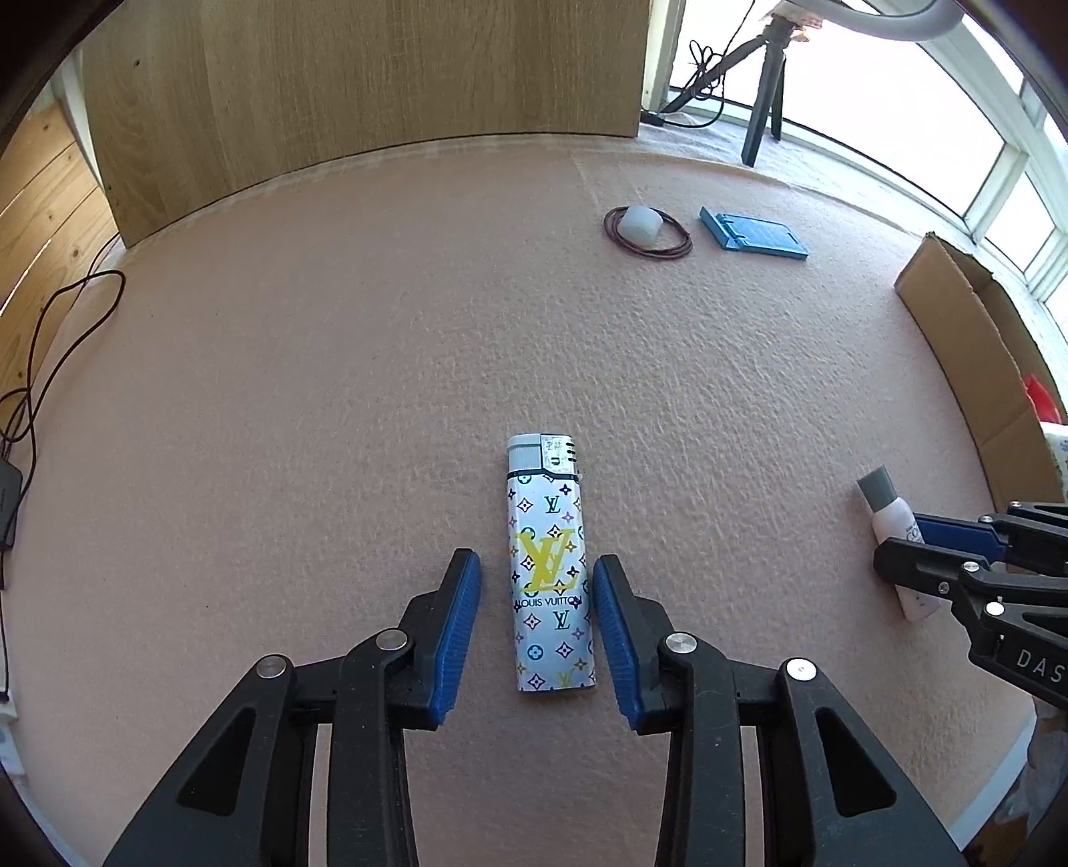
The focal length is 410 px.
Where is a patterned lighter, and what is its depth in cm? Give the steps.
Pixel: (551, 588)
Edge pixels: (511, 564), (585, 559)
Span in the image = √((585 - 511)² + (564 - 559)²) = 74 px
Real span ≈ 2.2 cm
Depth = focal length × real span / span in the image = 410 × 2.2 / 74 = 12.2 cm
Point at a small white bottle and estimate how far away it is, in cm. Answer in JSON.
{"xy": [880, 485], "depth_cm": 12.5}
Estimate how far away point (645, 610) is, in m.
0.09
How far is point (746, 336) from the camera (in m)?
0.17
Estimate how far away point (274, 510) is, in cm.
13.0
